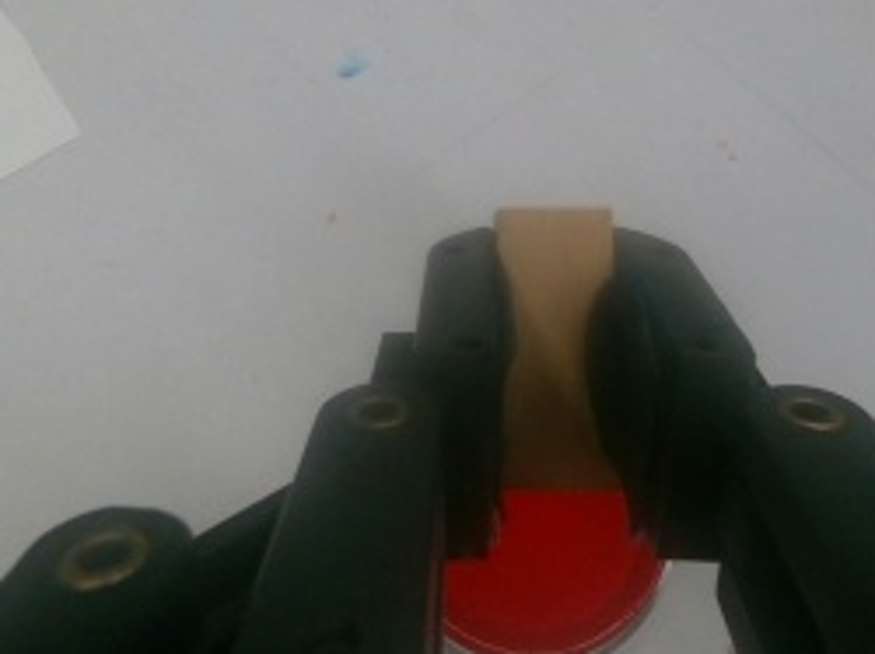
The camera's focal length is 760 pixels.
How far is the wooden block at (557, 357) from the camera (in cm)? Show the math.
True span ~ 3.5 cm
Edge pixels: (554, 210), (561, 486)
Span in pixels = sqrt((561 - 554)**2 + (486 - 210)**2) = 276 px
Distance = focal length * true span / span in pixels = 760 * 3.5 / 276 = 9.6 cm
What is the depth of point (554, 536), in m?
0.192
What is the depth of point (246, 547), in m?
0.067
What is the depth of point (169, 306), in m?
0.217
